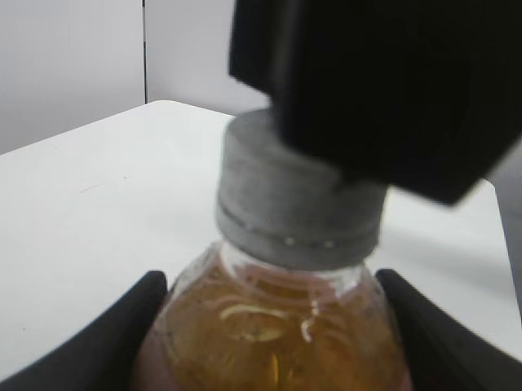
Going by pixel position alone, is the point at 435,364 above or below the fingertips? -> Below
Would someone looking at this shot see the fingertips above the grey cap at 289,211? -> No
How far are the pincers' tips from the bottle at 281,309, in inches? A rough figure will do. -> 2 inches
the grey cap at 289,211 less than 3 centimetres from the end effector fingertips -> No
